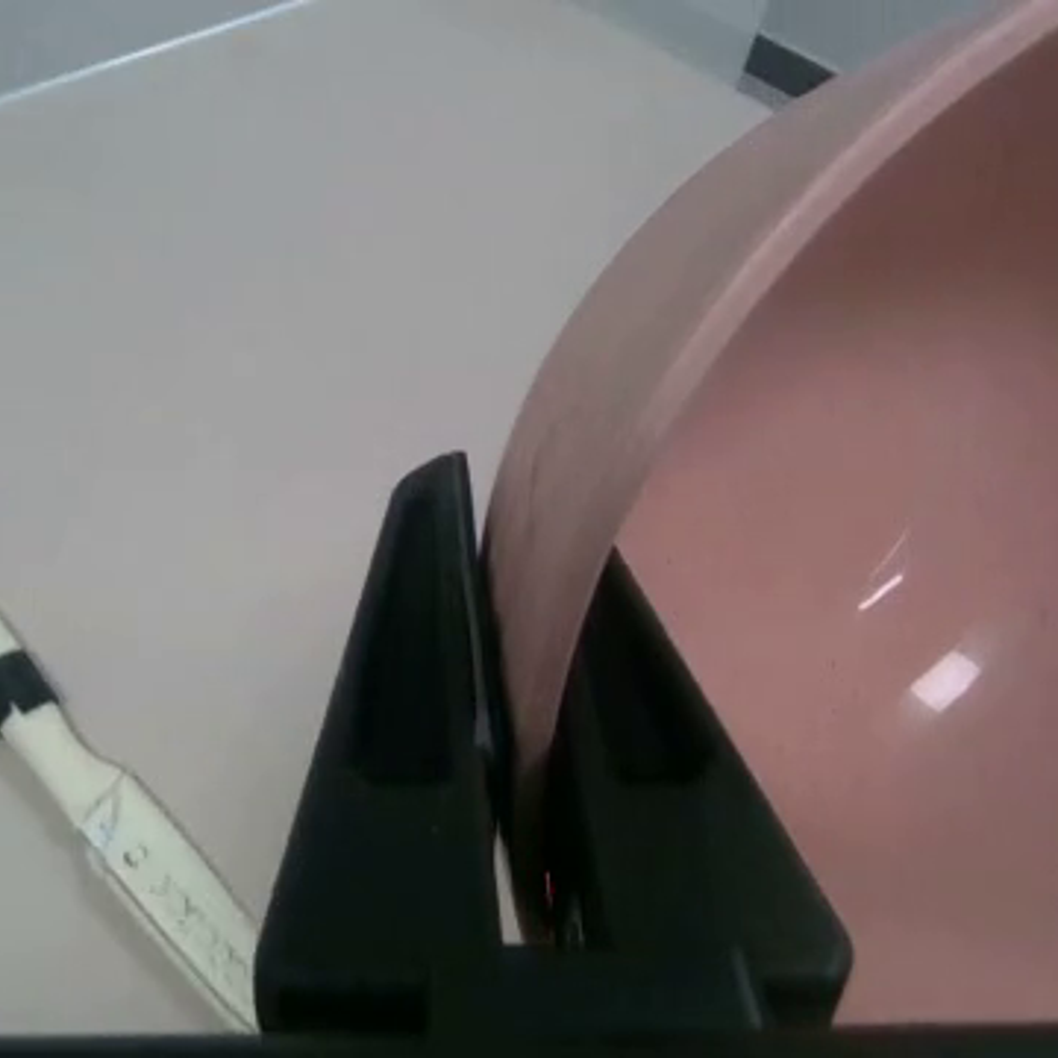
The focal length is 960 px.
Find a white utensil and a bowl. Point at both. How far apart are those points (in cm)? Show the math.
White utensil: pixel (80, 789), depth ≈ 31.0 cm
Bowl: pixel (1009, 501), depth ≈ 14.7 cm
Difference across the image ≈ 21.7 cm
Depth difference = 31.0 - 14.7 = 16.3 cm
Distance = sqrt(difference across the image^2 + depth difference^2) = sqrt(21.7^2 + 16.3^2) = 27.1 cm
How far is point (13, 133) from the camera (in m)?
0.555
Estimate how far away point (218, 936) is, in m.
0.292
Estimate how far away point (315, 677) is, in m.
0.360
